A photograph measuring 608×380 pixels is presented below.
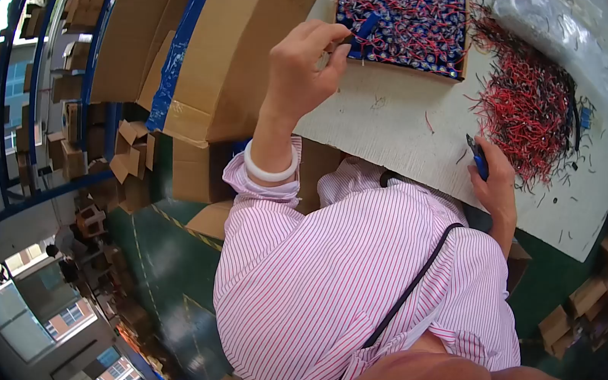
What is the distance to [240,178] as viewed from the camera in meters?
0.335

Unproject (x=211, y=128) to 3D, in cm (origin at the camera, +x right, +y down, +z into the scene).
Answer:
(-13.5, -8.7, 31.5)

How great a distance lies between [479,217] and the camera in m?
0.427

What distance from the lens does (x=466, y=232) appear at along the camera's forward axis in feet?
0.764

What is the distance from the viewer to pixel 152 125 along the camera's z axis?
30.8cm

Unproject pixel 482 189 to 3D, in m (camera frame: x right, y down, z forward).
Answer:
(0.263, 0.003, 0.277)

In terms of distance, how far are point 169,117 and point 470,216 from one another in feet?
2.019

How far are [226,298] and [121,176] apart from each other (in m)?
2.286

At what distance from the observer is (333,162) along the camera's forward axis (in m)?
0.667

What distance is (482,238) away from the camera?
22.8cm

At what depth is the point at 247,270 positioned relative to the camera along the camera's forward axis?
212mm

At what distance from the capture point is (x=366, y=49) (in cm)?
30.8

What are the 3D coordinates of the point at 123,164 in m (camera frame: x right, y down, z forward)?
(-1.659, -0.212, 1.690)

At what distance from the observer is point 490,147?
264mm
